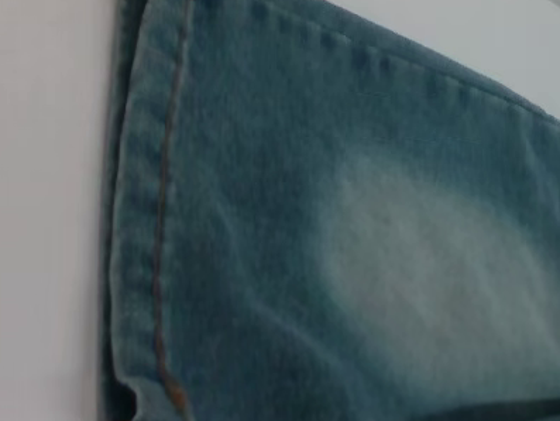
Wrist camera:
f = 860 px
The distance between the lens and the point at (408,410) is 30 centimeters.
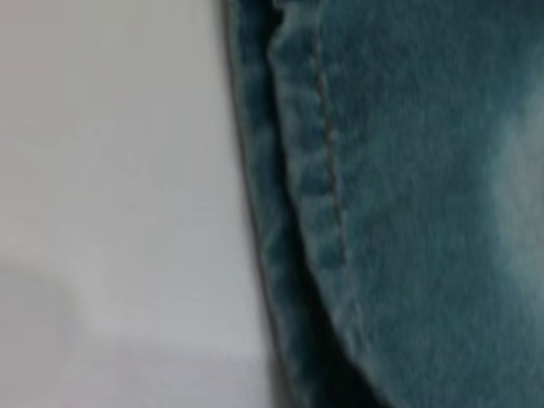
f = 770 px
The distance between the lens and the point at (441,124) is 23 centimeters.
